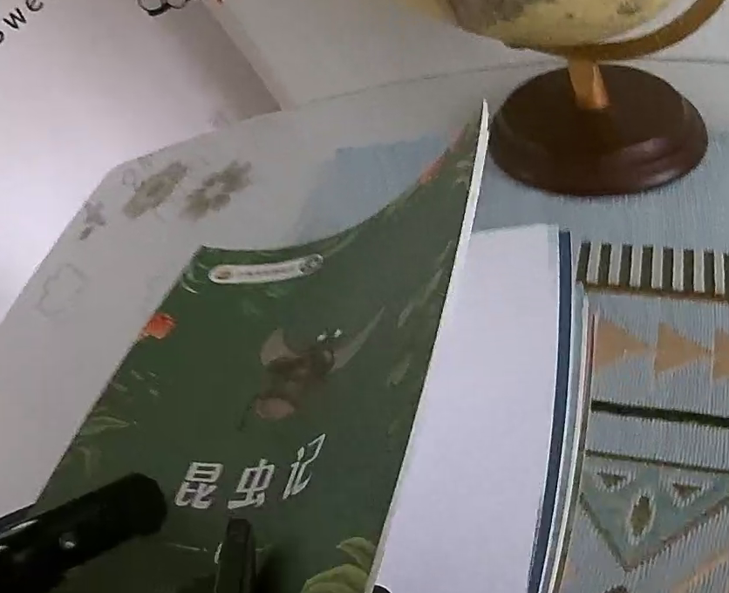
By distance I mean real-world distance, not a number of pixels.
Going straight from point 339,104 to point 610,69 covers 25 cm.
Looking through the camera, point 482,18 is about 22 cm away.
Between point 65,285 and point 610,69, the one that lies farther from the camera is point 65,285.
Seen from the camera, of point 339,104 and point 44,94 the further one is point 44,94.
From the look of it, point 73,42 is 139 cm from the camera.
